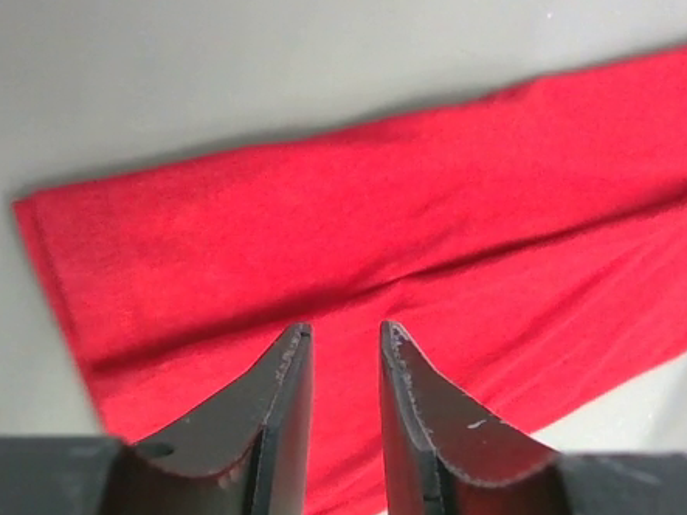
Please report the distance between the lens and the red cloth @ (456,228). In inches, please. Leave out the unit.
11.9

